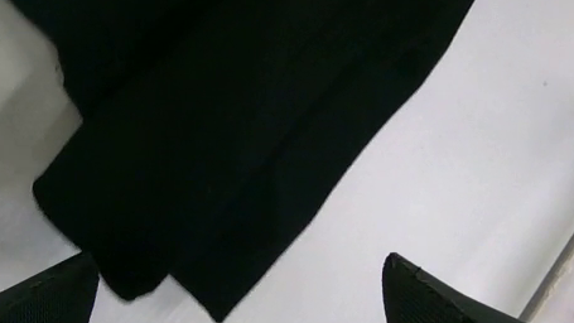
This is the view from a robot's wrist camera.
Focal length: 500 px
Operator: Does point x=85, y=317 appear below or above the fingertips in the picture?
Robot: In the picture, point x=85, y=317 is below the fingertips.
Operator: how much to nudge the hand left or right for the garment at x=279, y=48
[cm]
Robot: Roughly 1.4 centimetres right for the garment at x=279, y=48.
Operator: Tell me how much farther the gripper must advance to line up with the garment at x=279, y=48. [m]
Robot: It's 0.078 metres.
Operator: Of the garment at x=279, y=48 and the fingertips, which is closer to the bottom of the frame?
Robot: The fingertips are nearer the bottom of the frame than the garment at x=279, y=48.
